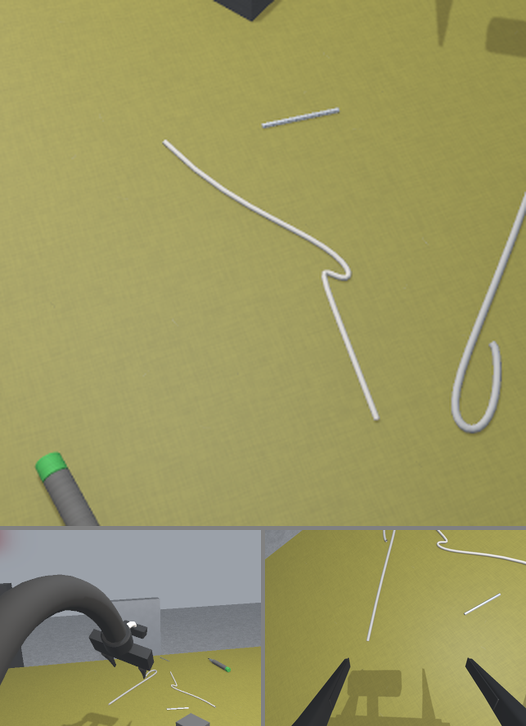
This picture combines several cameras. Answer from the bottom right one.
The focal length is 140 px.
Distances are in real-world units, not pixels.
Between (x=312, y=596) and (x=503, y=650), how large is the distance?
15.74 inches

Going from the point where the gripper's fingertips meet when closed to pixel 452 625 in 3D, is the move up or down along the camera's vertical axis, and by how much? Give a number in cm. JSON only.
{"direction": "up", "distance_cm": 3.0}

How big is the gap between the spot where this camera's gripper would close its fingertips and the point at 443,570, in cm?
23.3

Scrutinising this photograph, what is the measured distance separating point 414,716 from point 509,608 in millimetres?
234

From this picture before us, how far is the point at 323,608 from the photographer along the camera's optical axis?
12.83 inches

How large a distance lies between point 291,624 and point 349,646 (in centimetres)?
16.5

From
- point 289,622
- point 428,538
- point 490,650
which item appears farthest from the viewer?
point 289,622

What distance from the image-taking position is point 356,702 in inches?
10.14

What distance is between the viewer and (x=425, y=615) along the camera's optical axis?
0.266 meters

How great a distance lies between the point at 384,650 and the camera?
0.878ft

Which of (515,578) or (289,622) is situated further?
(289,622)

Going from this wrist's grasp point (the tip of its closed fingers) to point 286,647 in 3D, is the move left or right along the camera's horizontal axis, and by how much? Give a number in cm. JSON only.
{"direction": "left", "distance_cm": 25.4}

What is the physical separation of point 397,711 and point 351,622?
185mm

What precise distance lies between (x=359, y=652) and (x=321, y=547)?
0.990 feet

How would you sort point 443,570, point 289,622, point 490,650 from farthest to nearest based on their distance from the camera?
1. point 289,622
2. point 443,570
3. point 490,650

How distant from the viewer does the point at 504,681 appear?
8.41 inches

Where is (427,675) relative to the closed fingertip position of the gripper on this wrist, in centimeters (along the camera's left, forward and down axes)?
(-4.4, 13.2, 5.3)

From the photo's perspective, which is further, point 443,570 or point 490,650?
point 443,570

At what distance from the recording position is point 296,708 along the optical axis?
0.282 metres

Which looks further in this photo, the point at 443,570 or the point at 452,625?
the point at 443,570

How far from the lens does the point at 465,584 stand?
262 millimetres

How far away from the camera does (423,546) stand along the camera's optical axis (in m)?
0.303

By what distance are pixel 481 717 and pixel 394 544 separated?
0.358 meters

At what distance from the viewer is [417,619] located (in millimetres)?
268

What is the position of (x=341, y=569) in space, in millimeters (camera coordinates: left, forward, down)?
(127, 341, -138)

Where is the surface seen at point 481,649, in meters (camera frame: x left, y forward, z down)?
(-0.138, 0.231, 0.034)

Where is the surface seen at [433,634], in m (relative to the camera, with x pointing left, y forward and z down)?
(-0.067, 0.254, 0.012)
